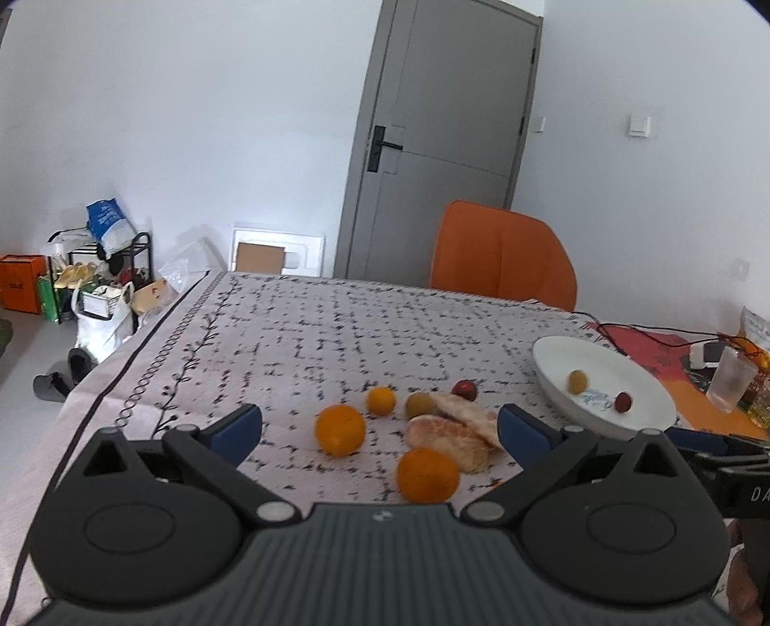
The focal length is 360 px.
If you tore the picture into two strips with a vertical tear separating the red fruit at pixel (466, 390) from the small orange fruit at pixel (340, 426), which strip would the small orange fruit at pixel (340, 426) be on, the left or right strip? left
If the picture were gradually cropped from its left side, which of the red fruit at pixel (466, 390) or the small orange fruit at pixel (340, 426) would survive longer? the red fruit
